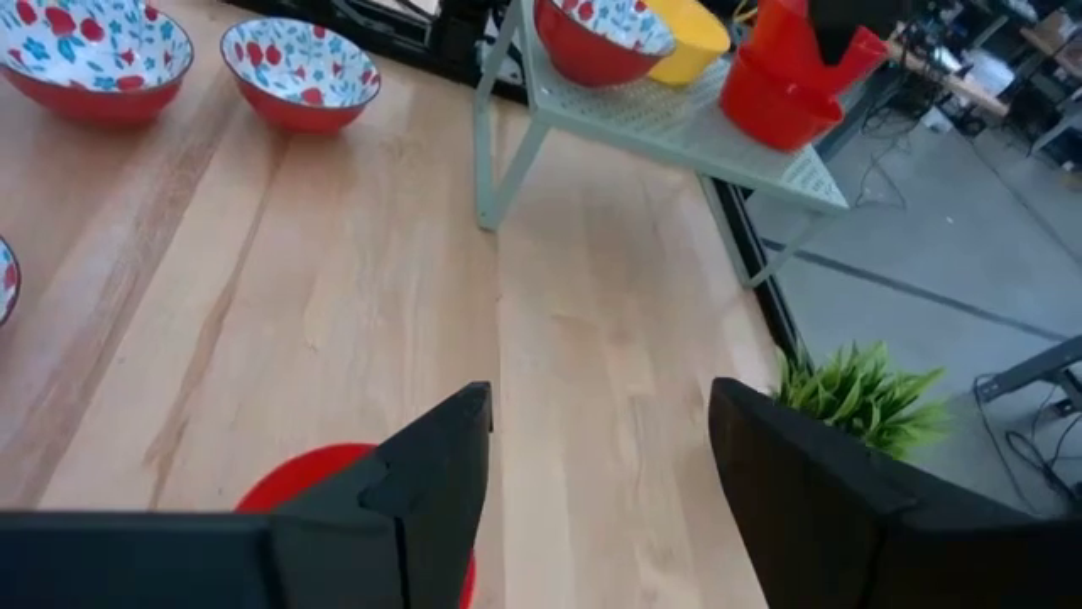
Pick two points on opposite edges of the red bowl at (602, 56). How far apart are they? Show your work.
Real size ≈ 10.6 cm
Edges: (543, 43), (673, 43)
Apparent size = 673 − 543 = 130 px
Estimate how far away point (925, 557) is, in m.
0.053
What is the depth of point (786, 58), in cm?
45.9
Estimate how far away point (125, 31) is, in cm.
41.2
